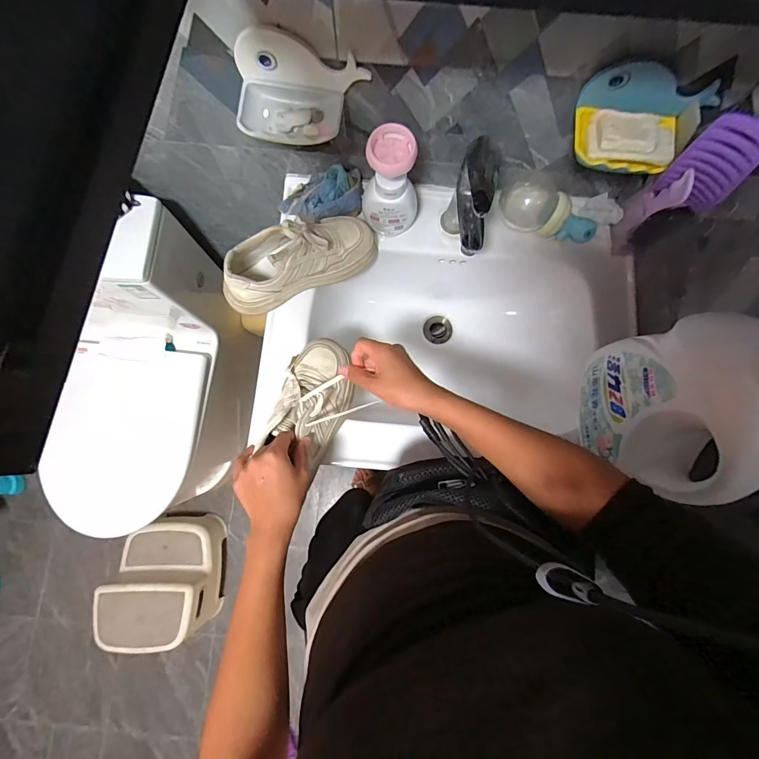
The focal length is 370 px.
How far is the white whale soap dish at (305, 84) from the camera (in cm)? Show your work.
Edge pixels: (239, 73), (371, 73)
Physical size ≈ 16.1 cm
Size in pixels = 371 − 239 = 132 px
Depth = focal length × physical size ÷ size in pixels = 370 × 16.1 ÷ 132 = 45.1 cm
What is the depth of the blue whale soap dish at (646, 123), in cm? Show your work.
Edge pixels: (576, 104), (720, 104)
Physical size ≈ 17.5 cm
Size in pixels = 720 − 576 = 144 px
Depth = focal length × physical size ÷ size in pixels = 370 × 17.5 ÷ 144 = 45.0 cm
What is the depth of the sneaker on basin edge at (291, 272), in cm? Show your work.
Edge pixels: (223, 294), (372, 230)
Physical size ≈ 24.7 cm
Size in pixels = √((372 − 223)² + (294 − 230)²) = 162 px
Depth = focal length × physical size ÷ size in pixels = 370 × 24.7 ÷ 162 = 56.4 cm
